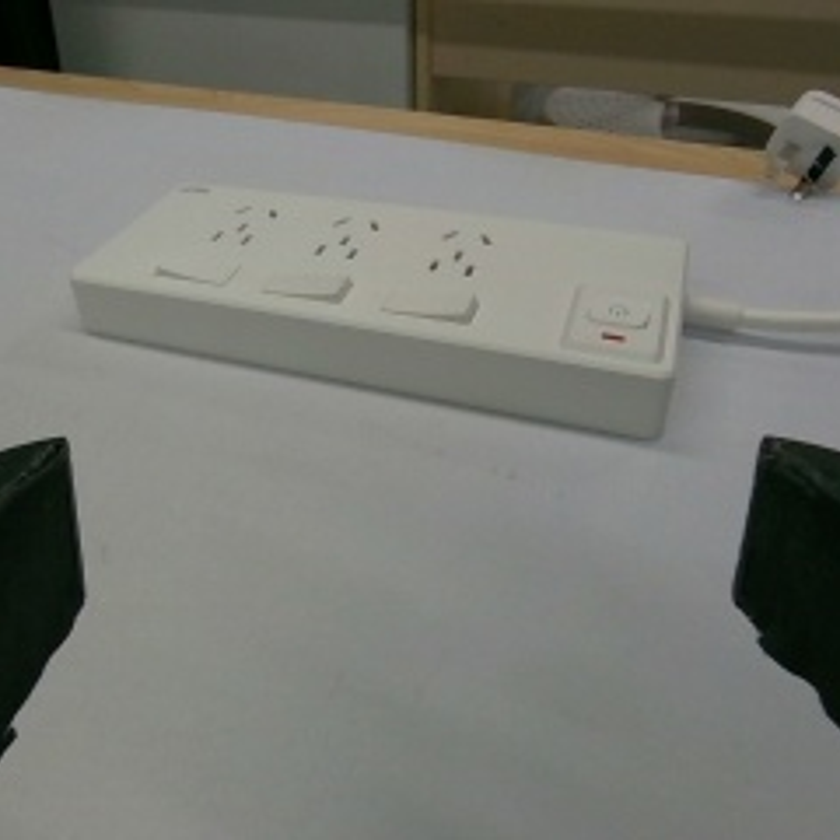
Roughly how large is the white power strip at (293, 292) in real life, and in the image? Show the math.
Actual size ≈ 21.2 cm
Edges: (79, 266), (676, 340)
Size in pixels = √((676 - 79)² + (340 - 266)²) = 602 px
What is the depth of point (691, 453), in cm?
22.5
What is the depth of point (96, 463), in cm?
23.8
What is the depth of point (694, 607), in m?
0.18
